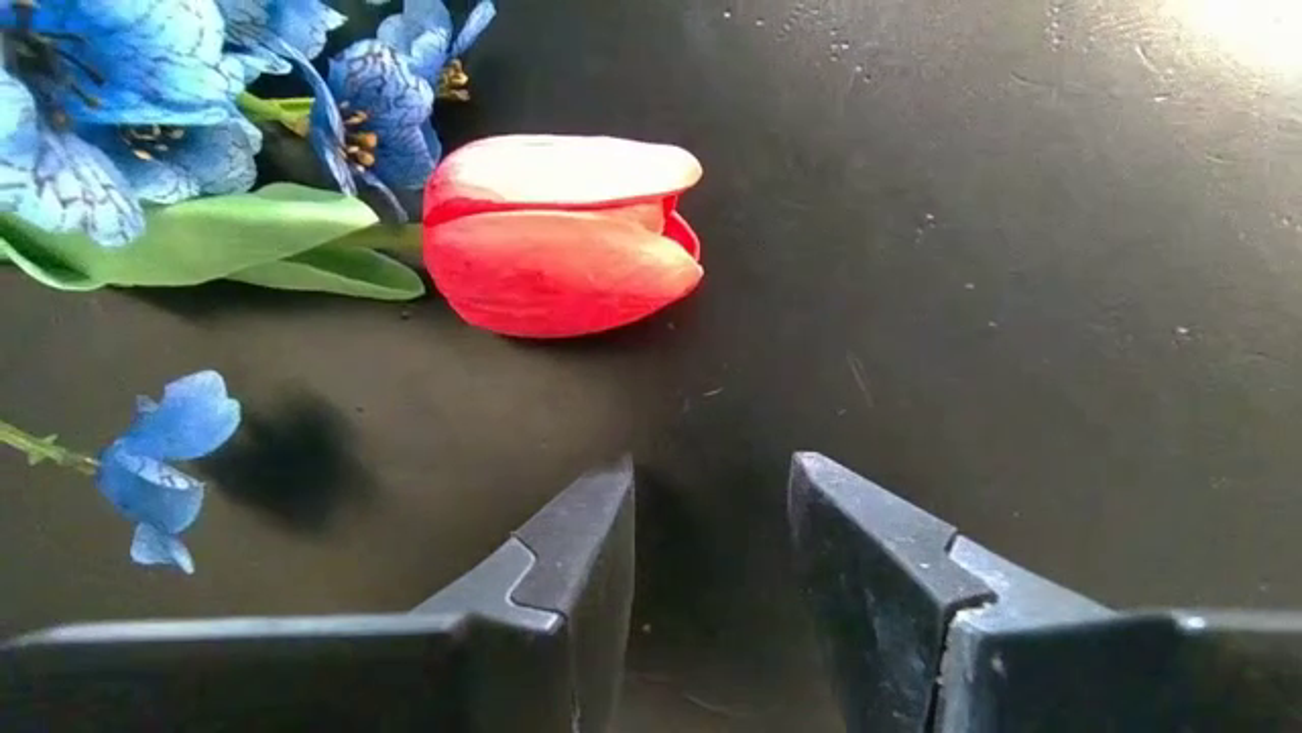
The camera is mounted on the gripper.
Prompt: Suppose a toy car drives from the leaf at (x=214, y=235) straight to the photo's right side. Does it have to cross the middle of the photo?
Response: yes

Prompt: If you push the leaf toward the centre of the photo, on which side of it are you, left or right?
Response: left

